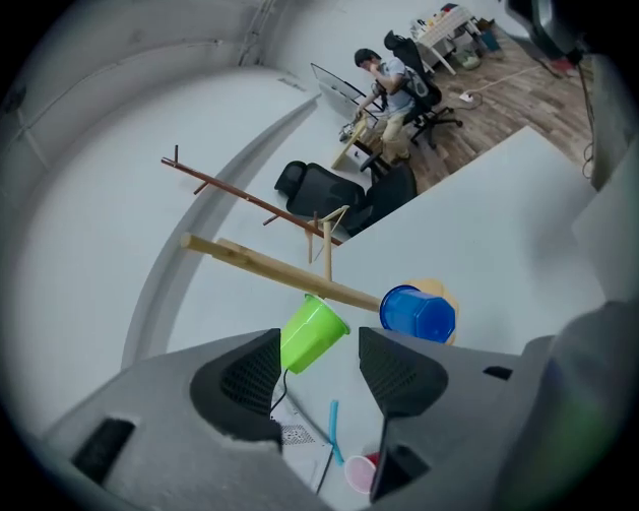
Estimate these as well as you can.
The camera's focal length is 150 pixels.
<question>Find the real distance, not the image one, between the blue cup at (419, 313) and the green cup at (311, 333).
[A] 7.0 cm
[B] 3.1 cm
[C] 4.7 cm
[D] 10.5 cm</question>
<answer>D</answer>
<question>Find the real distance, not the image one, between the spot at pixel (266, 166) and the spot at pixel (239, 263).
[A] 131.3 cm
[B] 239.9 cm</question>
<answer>A</answer>
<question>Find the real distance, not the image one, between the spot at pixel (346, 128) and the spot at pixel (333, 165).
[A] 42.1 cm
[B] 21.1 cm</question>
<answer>A</answer>
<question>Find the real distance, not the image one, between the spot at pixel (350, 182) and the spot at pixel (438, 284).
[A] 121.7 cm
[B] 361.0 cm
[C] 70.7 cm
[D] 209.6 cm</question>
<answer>A</answer>
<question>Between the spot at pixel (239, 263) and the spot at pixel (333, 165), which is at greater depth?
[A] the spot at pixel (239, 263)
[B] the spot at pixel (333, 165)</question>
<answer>B</answer>
